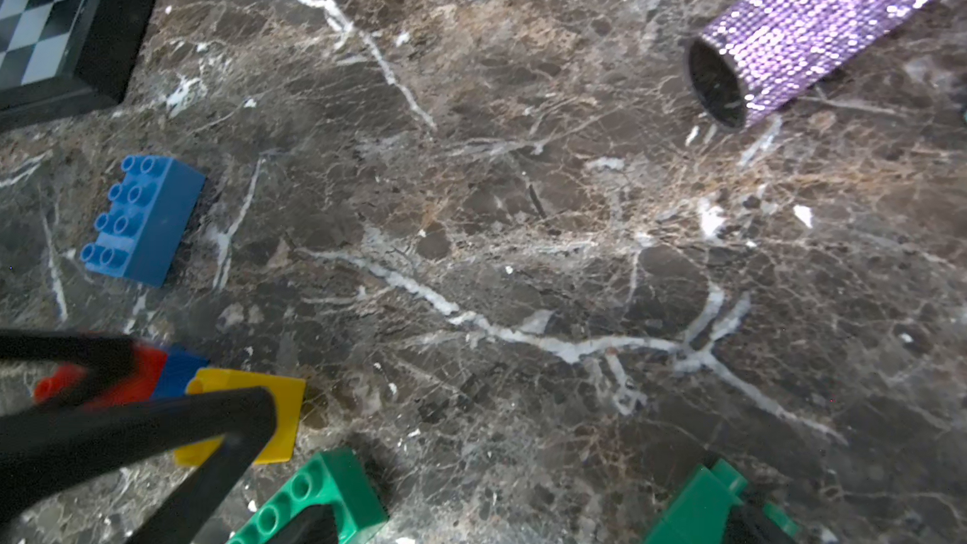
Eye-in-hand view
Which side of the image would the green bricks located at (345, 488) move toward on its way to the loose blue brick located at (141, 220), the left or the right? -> left
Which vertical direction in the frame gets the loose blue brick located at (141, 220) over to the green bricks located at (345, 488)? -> down
